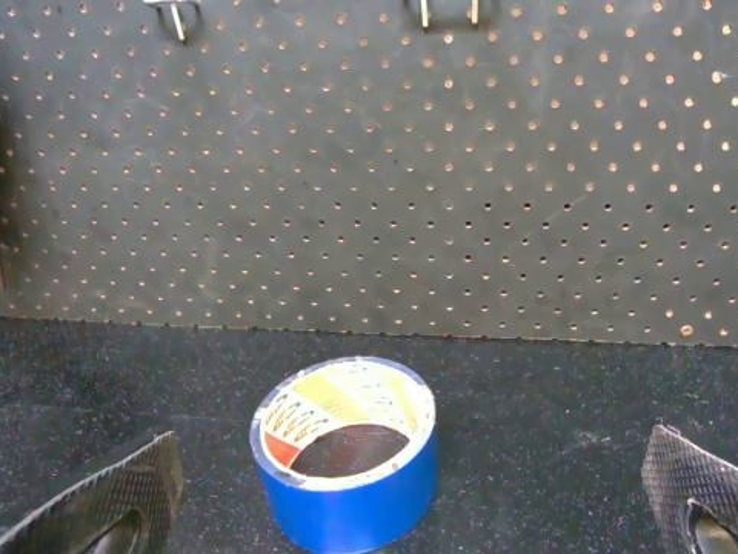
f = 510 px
The distance between the lens and the point at [395, 171] is 33.7 centimetres.
In this photo, of the point at [279, 433] and the point at [585, 311], the more distant one is the point at [585, 311].
The point at [585, 151] is at a depth of 30.4 centimetres.
Of the two, the point at [240, 382] and the point at [677, 48], the one nearest the camera is the point at [677, 48].
The point at [658, 387] is at a depth of 31.0 centimetres.
In the real scene, the point at [279, 433] and the point at [677, 48] are separated by 30.7 centimetres, point to point.
As the crow flies, the point at [585, 311] to the point at [658, 387] is 6.9 centimetres.
